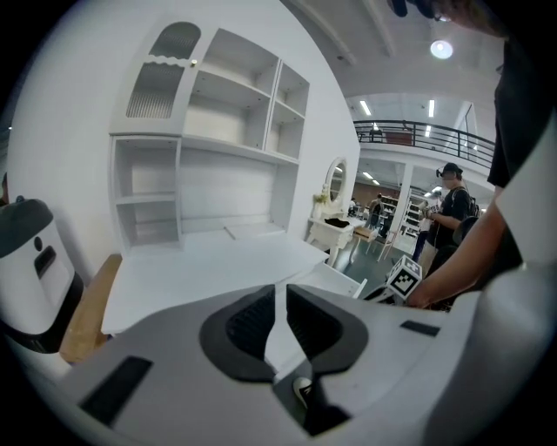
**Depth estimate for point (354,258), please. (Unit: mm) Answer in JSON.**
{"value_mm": 2301}

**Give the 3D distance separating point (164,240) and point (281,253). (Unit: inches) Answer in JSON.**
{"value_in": 25.3}

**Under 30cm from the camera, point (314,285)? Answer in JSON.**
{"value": false}

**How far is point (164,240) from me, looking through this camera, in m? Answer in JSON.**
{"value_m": 0.564}

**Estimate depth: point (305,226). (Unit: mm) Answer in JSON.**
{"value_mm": 1565}

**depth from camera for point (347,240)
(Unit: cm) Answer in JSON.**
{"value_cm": 148.8}

